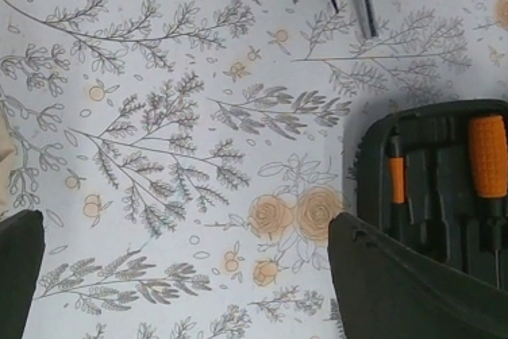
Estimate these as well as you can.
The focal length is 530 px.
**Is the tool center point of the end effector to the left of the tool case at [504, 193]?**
yes

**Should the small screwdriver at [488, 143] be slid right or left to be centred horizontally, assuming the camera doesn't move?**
left

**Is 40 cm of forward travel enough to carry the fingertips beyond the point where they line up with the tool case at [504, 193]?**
yes

